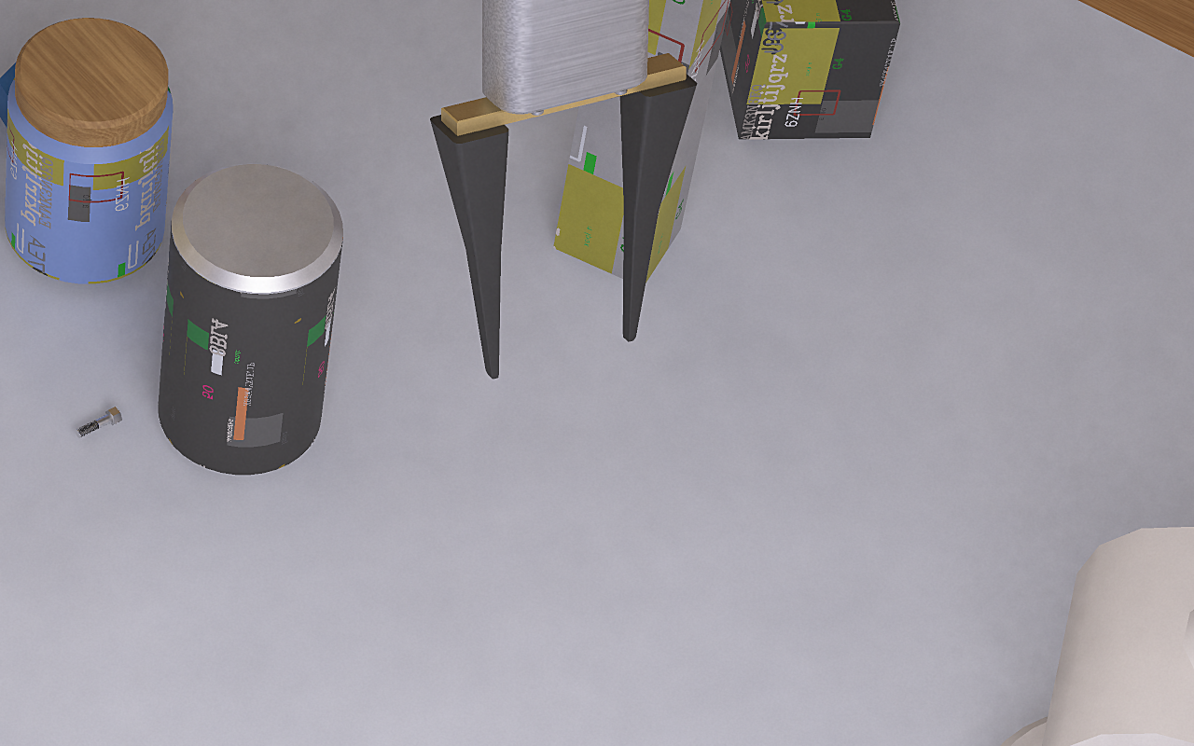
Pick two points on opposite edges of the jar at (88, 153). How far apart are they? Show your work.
True span ≈ 11.2 cm
Edge pixels: (85, 284), (92, 18)
Span in pixels = √((92 − 85)² + (284 − 18)²) = 266 px
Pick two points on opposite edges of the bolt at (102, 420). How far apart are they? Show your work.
True span ≈ 2.0 cm
Edge pixels: (77, 434), (120, 412)
Span in pixels = √((120 − 77)² + (434 − 412)²) = 48 px
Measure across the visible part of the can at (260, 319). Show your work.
True span ≈ 6.5 cm
Edge pixels: (164, 313), (332, 325)
Span in pixels = √((332 − 164)² + (325 − 313)²) = 168 px
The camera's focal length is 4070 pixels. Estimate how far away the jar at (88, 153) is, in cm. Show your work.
Distance from the camera = focal length × true span ÷ span in pixels = 4070 × 11.2 ÷ 266 = 171.4 cm
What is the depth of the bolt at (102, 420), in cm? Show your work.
Distance from the camera = focal length × true span ÷ span in pixels = 4070 × 2.0 ÷ 48 = 169.6 cm
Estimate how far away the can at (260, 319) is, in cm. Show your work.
Distance from the camera = focal length × true span ÷ span in pixels = 4070 × 6.5 ÷ 168 = 157.5 cm
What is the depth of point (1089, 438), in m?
1.706
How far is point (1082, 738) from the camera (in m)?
1.428
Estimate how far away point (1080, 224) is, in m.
1.784
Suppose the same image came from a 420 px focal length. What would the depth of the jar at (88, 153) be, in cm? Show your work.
Distance from the camera = focal length × true span ÷ span in pixels = 420 × 11.2 ÷ 266 = 17.7 cm
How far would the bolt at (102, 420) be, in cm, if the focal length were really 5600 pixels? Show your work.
Distance from the camera = focal length × true span ÷ span in pixels = 5600 × 2.0 ÷ 48 = 233.3 cm
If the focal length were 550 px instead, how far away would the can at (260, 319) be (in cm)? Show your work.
Distance from the camera = focal length × true span ÷ span in pixels = 550 × 6.5 ÷ 168 = 21.3 cm
